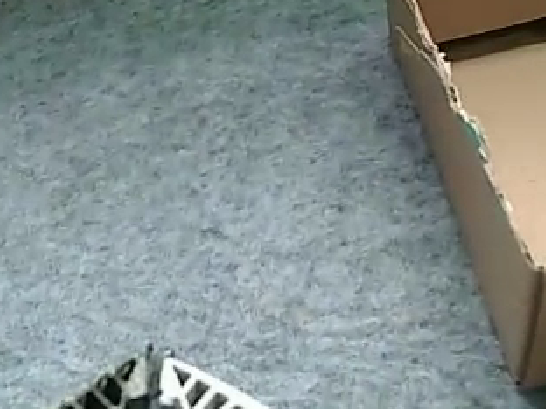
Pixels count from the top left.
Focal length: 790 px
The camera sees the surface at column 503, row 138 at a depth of 26cm.
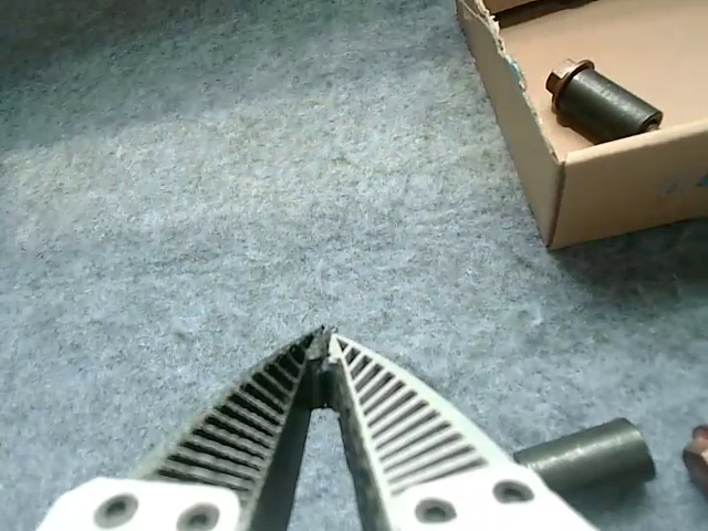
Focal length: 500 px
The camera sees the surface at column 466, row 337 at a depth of 18cm.
